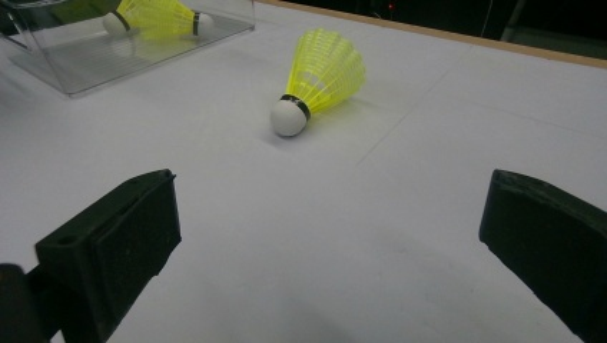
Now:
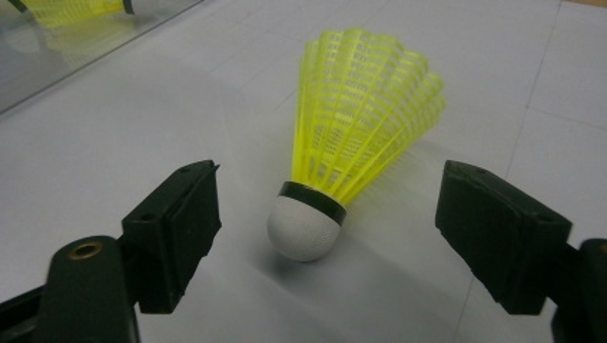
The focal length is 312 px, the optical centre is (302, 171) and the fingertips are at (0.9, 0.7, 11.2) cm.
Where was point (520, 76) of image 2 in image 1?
[431, 77]
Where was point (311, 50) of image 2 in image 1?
[299, 41]
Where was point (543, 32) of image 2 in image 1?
[455, 58]
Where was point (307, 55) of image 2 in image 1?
[297, 44]
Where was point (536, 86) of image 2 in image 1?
[438, 82]
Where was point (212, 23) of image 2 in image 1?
[246, 44]
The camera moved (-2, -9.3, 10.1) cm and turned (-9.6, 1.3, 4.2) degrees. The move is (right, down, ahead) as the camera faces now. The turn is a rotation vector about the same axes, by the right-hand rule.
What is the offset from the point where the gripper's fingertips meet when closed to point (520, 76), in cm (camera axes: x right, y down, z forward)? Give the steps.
Match in image 1: (431, 77)
Lens distortion: small
Corrected for the turn = (431, 77) rotated by (9.6, -1.3, -4.2) degrees = (422, 8)
Parallax in x = 422 - 520 = -98 px
Pixels from centre = 422 - 302 = 120 px
Depth = (focal length * move right - pixels from centre * move ahead) / parallax = (312 * (-2) - 120 * 10.1) / (-98) = (-624 - 1212) / (-98) = -1836 / (-98) = 18.7 cm
Right of the camera: about 13.2 cm
Down from the camera: about -5.8 cm
From the fingertips = (right, down, depth) - fingertips = (13.2, -5.8, 18.7) - (0.9, 0.7, 11.2) = (12.3, -6.5, 7.5) cm
If I closed now, would that point be between the fingertips? no
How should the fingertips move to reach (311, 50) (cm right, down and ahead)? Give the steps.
Match in image 1: (299, 41)
Lens distortion: small
Corrected for the turn = (299, 41) rotated by (9.6, -1.3, -4.2) degrees = (279, -25)
Parallax in y = -25 - 50 = -75 px
Pixels from centre = -25 - 171 = -196 px
Depth = (focal length * move down - pixels from centre * move ahead) / parallax = (312 * (-9.3) - (-196) * 10.1) / (-75) = (-2901.6 - (-1979.6)) / (-75) = -922 / (-75) = 12.3 cm
Right of the camera = (x - centre x) * depth / focal length = (311 - 302) * 12.3 / 312 = 0.4 cm
Down from the camera = (y - centre y) * depth / focal length = (50 - 171) * 12.3 / 312 = -4.8 cm
From the fingertips = (right, down, depth) - fingertips = (0.4, -4.8, 12.3) - (0.9, 0.7, 11.2) = (-0.5, -5.5, 1.1) cm
If I closed now, would that point be between the fingertips? no
